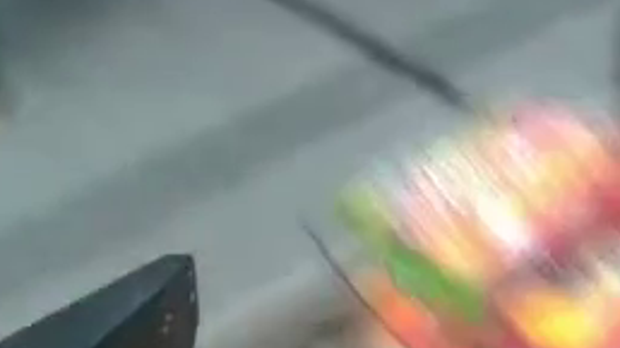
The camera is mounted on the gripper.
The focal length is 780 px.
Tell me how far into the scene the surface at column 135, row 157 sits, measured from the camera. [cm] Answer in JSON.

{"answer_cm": 229.8}

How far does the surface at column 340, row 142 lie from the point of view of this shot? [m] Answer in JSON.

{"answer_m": 2.181}

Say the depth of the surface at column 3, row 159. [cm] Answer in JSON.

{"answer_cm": 242.8}

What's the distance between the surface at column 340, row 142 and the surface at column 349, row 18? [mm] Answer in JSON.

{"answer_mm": 782}

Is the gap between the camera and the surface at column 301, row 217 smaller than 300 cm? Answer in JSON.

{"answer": true}

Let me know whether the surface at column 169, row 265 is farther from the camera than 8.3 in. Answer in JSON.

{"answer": false}

